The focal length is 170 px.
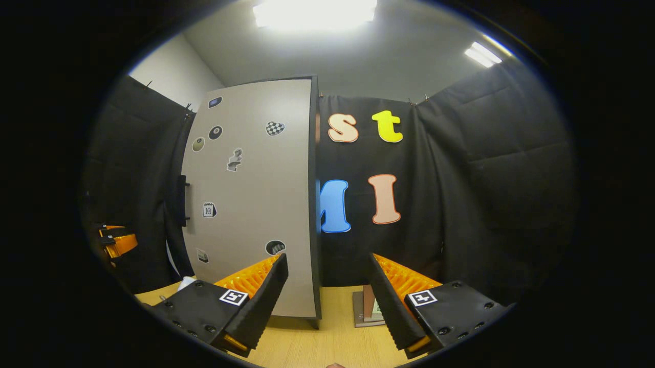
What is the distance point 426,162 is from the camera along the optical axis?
0.826 metres

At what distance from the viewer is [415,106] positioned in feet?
3.063

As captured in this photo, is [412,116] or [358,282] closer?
[358,282]

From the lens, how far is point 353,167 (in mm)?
876

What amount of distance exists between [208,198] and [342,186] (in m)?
0.632

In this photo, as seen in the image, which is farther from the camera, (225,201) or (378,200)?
(378,200)

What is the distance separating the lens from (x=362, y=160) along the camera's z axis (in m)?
0.886

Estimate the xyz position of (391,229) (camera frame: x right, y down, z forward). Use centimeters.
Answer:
(33.7, 25.6, 80.2)

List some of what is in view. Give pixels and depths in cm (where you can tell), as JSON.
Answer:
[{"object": "bench", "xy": [327, 342]}, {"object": "door", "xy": [250, 193], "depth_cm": 32.5}, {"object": "books", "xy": [369, 309]}]

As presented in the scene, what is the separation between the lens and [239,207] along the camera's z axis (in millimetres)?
318

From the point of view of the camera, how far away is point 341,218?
31.40 inches

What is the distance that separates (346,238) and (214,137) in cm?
75.3

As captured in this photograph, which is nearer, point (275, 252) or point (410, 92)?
point (275, 252)

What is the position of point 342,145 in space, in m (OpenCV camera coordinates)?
(0.078, -0.273, 0.902)

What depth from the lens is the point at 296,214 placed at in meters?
0.324

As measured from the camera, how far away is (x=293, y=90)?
14.68 inches

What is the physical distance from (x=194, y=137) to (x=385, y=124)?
1.018 meters

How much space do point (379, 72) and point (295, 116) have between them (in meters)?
1.265
